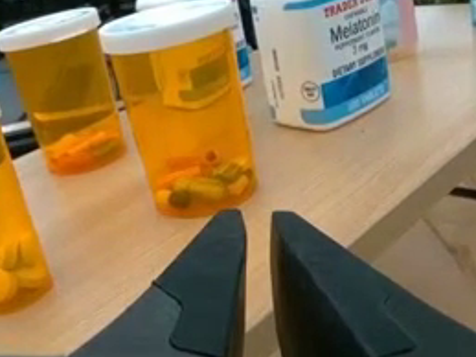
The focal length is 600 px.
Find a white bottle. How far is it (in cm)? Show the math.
Position in the image: (328, 21)
Edge pixels: (258, 34), (380, 12)
Apparent span = sqrt((380 - 258)**2 + (34 - 12)**2) = 124 px
Actual span ~ 5.2 cm
Depth = focal length * actual span / apparent span = 600 * 5.2 / 124 = 25.2 cm
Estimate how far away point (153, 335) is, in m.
0.063
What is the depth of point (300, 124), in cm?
25.9
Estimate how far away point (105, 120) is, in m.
0.279
